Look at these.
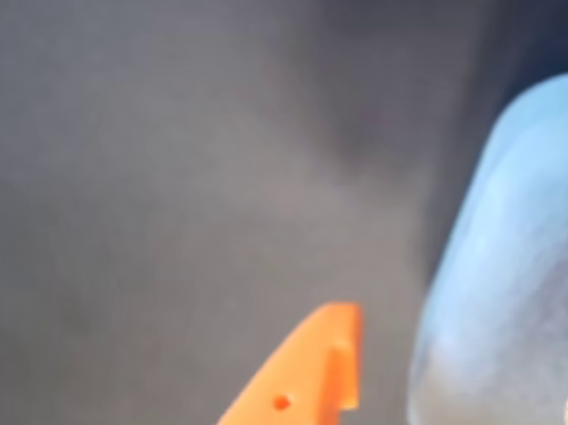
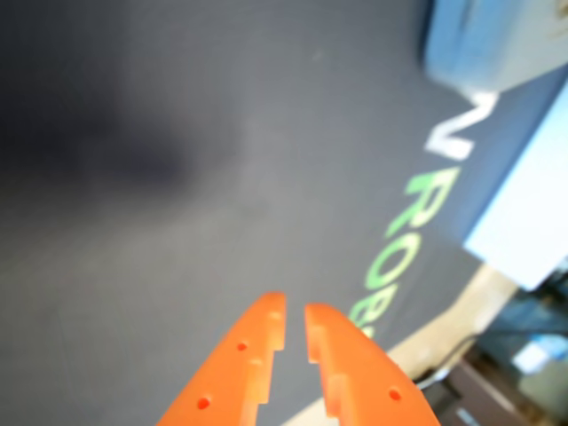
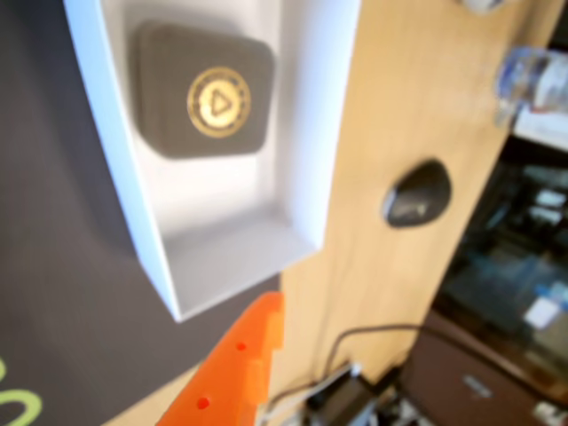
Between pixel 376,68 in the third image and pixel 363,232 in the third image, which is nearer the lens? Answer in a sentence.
Of the two, pixel 363,232 in the third image and pixel 376,68 in the third image, the one nearest the camera is pixel 376,68 in the third image.
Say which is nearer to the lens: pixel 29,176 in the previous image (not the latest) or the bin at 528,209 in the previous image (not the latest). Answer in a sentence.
Comparing pixel 29,176 in the previous image (not the latest) and the bin at 528,209 in the previous image (not the latest), the smaller distance from the camera belongs to pixel 29,176 in the previous image (not the latest).
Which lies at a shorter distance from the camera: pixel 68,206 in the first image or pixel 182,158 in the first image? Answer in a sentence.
Of pixel 68,206 in the first image and pixel 182,158 in the first image, the lower depth value goes to pixel 182,158 in the first image.
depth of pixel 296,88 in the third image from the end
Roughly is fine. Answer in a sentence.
The camera sees pixel 296,88 in the third image from the end at a depth of 10 cm.
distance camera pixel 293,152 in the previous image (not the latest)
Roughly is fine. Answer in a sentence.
The range from the camera to pixel 293,152 in the previous image (not the latest) is 14 cm.
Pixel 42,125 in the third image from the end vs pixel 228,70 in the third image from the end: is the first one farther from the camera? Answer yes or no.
Yes
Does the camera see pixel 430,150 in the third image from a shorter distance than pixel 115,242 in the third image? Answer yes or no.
No
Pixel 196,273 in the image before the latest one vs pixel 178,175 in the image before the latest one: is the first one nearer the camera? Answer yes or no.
No
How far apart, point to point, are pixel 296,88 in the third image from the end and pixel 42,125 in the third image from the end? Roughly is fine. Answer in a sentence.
As the crow flies, pixel 296,88 in the third image from the end to pixel 42,125 in the third image from the end is 9 cm.
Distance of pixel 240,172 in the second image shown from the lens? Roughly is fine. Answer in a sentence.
Judging by eye, pixel 240,172 in the second image shown is 13 cm from the camera.
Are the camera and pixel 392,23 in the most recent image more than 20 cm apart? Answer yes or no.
Yes
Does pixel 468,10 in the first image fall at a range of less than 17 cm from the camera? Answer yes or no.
Yes
